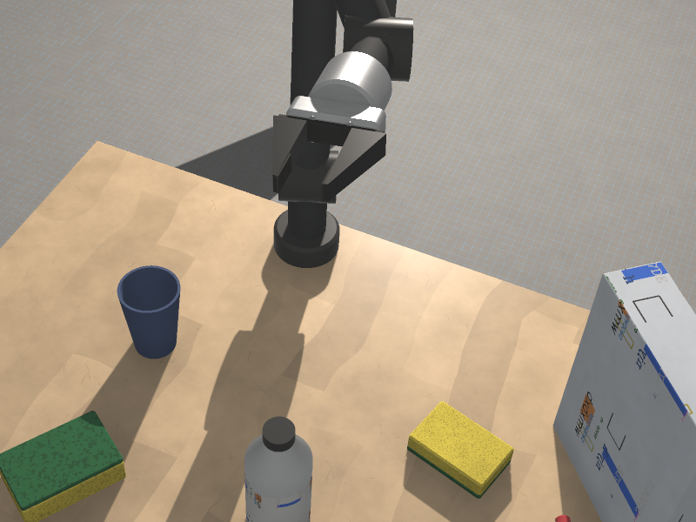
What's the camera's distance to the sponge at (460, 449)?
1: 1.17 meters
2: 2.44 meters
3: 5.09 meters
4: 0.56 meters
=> 1
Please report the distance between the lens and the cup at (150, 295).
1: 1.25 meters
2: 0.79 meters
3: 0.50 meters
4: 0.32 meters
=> 1
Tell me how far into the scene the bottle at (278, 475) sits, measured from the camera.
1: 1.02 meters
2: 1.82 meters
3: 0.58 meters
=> 1
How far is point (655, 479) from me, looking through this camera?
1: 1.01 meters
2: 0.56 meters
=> 1
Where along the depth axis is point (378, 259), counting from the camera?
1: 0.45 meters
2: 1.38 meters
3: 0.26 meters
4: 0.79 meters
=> 2
